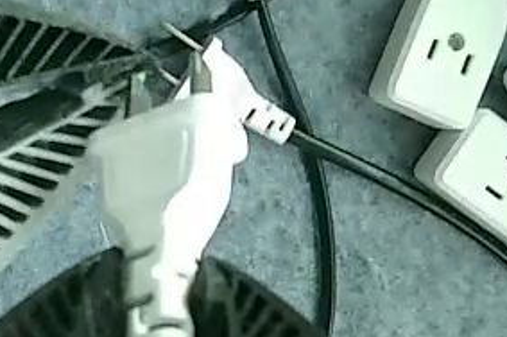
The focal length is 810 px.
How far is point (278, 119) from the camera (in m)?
0.25
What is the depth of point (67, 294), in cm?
11.0
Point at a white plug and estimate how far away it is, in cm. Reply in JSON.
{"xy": [432, 72], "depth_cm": 24.8}
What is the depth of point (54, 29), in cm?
15.4
